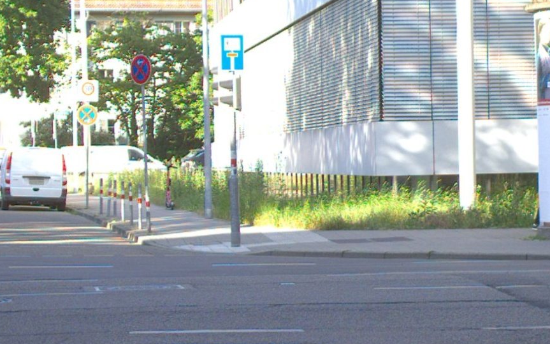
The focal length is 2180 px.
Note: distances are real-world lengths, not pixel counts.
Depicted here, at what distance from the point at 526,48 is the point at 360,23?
22.5 feet

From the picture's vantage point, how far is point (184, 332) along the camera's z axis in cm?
1861

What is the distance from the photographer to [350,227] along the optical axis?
134ft

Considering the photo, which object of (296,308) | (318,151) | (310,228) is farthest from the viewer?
(318,151)

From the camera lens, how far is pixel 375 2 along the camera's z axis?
1990 inches

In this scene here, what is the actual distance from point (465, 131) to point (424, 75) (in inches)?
58.4

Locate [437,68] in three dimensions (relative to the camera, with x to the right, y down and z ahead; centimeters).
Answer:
(351, -222, 4713)

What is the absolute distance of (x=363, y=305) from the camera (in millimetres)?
21642

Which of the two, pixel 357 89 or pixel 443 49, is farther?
pixel 357 89

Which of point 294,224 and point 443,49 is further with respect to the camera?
point 443,49

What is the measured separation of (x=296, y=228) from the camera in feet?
136

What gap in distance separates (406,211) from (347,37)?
49.7 feet

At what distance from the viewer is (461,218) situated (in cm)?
4033

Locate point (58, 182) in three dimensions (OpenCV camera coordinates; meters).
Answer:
(-6.22, 0.32, 62.93)

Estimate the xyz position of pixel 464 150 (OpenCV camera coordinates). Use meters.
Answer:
(4.09, -0.45, 47.07)

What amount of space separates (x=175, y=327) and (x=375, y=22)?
1270 inches

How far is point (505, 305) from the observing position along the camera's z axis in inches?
839

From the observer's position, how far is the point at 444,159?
154 ft

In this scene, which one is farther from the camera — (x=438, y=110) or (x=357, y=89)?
(x=357, y=89)

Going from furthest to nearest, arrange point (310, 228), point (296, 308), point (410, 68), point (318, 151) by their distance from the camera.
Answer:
1. point (318, 151)
2. point (410, 68)
3. point (310, 228)
4. point (296, 308)

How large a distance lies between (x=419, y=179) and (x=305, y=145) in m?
23.3

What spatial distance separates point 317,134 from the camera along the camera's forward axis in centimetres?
6183

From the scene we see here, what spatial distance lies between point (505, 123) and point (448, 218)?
7.12 metres
